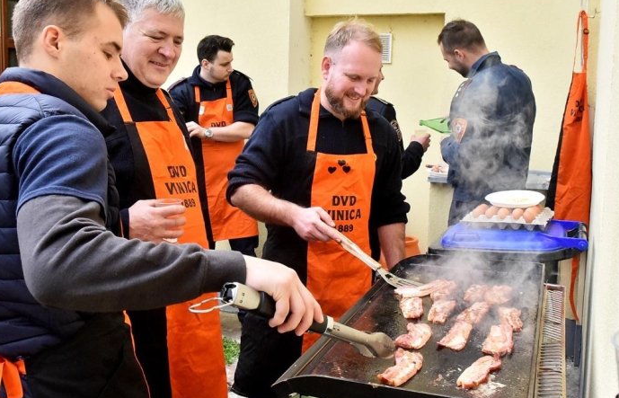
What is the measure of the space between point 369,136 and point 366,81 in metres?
0.29

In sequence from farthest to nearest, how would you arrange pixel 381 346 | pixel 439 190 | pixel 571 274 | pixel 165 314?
1. pixel 439 190
2. pixel 571 274
3. pixel 165 314
4. pixel 381 346

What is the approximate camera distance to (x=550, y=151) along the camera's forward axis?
5362 millimetres

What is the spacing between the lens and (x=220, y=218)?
19.2 feet

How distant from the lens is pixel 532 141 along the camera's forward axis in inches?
206

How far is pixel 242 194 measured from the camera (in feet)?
10.2

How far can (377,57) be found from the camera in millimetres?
3127

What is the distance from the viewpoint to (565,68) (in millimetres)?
5189

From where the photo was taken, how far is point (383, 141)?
3339 mm

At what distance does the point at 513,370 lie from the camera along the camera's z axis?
6.59ft

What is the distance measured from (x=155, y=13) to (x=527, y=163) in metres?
3.15

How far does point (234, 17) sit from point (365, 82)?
3.52m

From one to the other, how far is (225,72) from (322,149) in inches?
112

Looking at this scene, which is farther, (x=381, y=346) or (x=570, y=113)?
(x=570, y=113)

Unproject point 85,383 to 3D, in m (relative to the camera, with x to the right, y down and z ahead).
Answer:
(-0.61, 0.50, 1.72)

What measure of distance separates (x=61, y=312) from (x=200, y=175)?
179 centimetres

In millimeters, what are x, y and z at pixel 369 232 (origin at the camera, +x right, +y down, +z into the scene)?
(321, 177, 3388)

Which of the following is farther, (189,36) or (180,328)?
(189,36)

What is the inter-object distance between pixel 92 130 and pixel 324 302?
1.85 metres

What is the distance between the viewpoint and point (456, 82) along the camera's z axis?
571 cm

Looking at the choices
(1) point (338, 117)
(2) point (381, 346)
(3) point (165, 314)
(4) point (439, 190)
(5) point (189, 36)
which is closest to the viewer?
(2) point (381, 346)

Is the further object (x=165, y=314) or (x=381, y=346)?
(x=165, y=314)

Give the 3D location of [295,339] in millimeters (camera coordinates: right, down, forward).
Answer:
(-69, 669, 3025)
